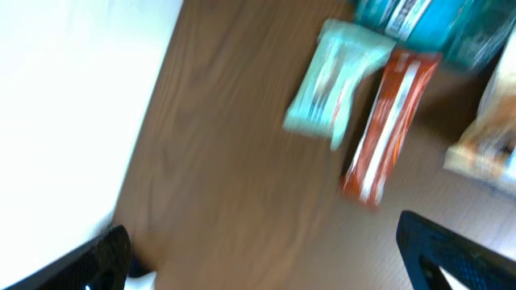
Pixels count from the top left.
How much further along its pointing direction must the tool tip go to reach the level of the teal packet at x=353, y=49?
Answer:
The teal packet at x=353, y=49 is 24.4 centimetres ahead.
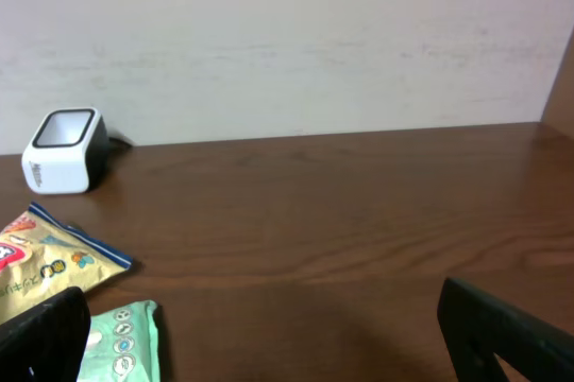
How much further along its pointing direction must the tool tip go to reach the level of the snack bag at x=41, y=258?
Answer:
The snack bag at x=41, y=258 is 16.2 centimetres ahead.
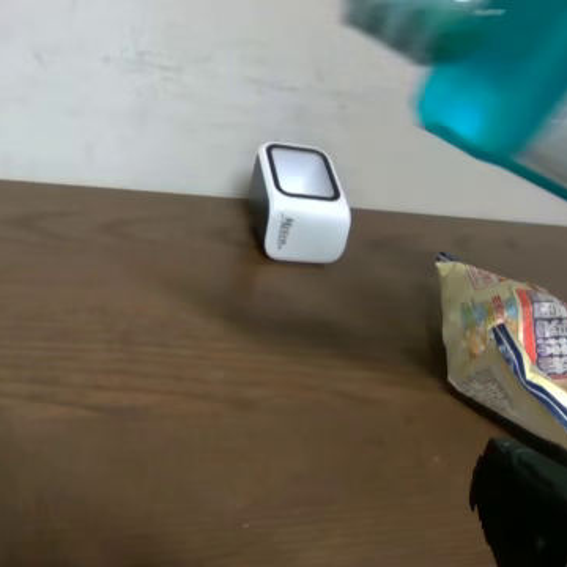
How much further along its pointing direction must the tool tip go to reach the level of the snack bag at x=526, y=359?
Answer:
The snack bag at x=526, y=359 is 22.1 centimetres ahead.
